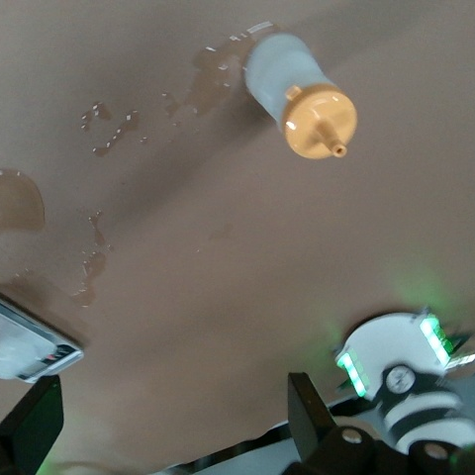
Operator: Can you tell how far the translucent bottle is from the camera?
A. 54 centimetres
B. 28 centimetres
Robot: B
Operator: Camera view: the translucent bottle left or right of the gripper?
A. right
B. left
Robot: A
Operator: Which one, up or down in the camera frame, makes the tool point straight at the translucent bottle?
A. up
B. down
Robot: A
